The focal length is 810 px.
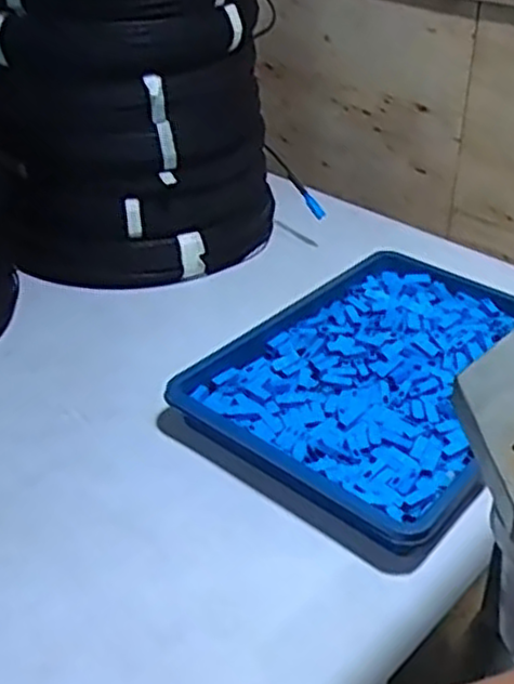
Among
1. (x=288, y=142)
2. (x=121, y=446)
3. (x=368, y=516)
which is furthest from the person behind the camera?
(x=288, y=142)

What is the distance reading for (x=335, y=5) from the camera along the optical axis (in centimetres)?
100.7

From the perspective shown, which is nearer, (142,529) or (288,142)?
(142,529)

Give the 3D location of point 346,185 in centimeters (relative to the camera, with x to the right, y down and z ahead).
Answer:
(12.9, -22.5, 114.9)

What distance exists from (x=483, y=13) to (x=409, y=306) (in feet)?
1.26

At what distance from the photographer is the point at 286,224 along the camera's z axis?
0.93 m

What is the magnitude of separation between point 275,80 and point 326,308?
1.727 feet

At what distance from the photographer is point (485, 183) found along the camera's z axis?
97.8cm

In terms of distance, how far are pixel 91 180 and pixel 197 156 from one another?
0.11 m

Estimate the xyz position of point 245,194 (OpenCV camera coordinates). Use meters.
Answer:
(-0.012, -0.152, 0.828)

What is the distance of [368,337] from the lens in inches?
28.25

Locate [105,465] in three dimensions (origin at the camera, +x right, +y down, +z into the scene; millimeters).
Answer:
(-113, 92, 620)

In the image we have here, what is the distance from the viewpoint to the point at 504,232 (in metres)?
0.98

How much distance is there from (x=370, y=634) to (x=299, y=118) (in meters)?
0.83

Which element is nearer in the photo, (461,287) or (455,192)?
(461,287)

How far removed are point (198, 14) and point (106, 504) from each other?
420 millimetres

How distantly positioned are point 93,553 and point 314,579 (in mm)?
146

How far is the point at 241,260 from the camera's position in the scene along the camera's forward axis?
880 mm

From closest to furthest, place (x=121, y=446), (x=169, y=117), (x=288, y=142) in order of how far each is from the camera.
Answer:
(x=121, y=446) → (x=169, y=117) → (x=288, y=142)

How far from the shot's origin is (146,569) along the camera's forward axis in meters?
0.54

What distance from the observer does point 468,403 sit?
1.089 feet

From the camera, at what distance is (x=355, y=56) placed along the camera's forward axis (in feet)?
3.51

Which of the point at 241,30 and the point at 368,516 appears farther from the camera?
the point at 241,30
